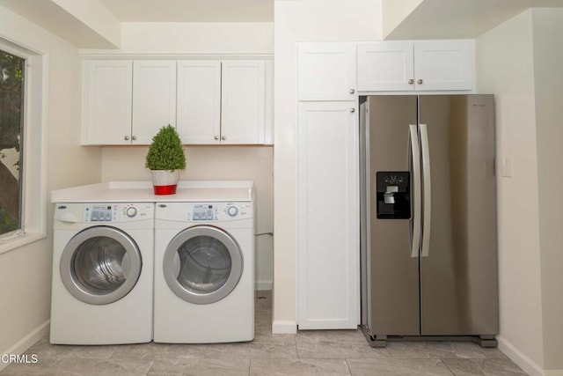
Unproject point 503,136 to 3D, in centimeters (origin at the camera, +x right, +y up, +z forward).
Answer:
(147, 34, 216)

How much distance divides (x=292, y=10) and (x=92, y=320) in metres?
2.60

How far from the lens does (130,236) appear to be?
7.29ft

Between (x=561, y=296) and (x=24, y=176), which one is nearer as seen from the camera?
(x=561, y=296)

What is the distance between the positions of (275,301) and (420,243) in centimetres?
110

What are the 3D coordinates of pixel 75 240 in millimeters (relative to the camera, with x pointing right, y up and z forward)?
(-1382, -354, 2191)

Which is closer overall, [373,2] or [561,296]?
[561,296]

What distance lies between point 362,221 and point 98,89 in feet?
8.06

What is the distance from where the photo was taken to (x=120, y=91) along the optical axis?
111 inches

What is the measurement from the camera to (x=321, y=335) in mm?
2383

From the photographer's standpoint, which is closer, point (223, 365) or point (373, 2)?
point (223, 365)

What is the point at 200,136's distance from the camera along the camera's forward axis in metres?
2.85

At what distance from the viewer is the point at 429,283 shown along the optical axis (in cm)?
221

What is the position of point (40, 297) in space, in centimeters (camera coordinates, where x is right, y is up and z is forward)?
(-174, -79, 236)

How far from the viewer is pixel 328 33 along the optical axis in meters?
2.43

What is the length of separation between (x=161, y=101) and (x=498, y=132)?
8.56ft

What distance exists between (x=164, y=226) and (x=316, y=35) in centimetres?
176

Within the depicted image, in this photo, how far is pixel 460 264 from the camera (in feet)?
7.27

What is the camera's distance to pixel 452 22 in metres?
2.17

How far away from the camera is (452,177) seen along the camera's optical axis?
2215 mm

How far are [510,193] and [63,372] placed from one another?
9.81ft
